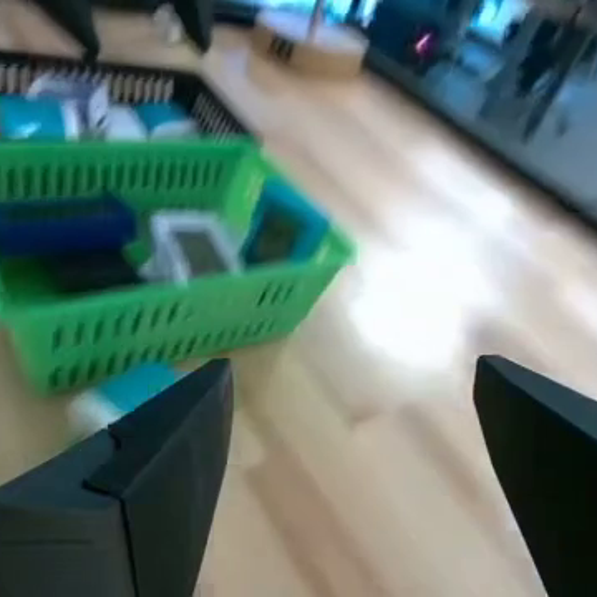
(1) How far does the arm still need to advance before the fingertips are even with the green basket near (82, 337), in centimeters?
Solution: 8.1 centimeters
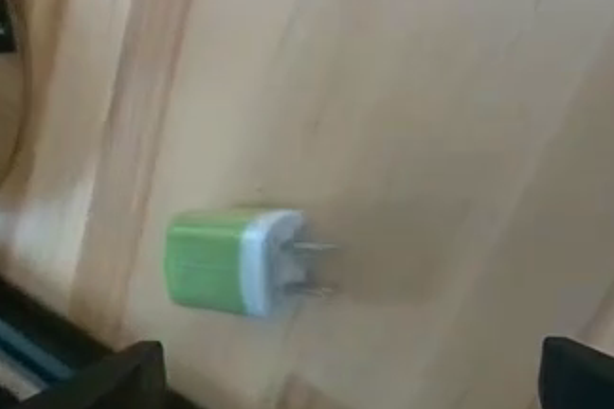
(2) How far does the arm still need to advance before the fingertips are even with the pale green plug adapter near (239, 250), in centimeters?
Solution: 6.0 centimeters
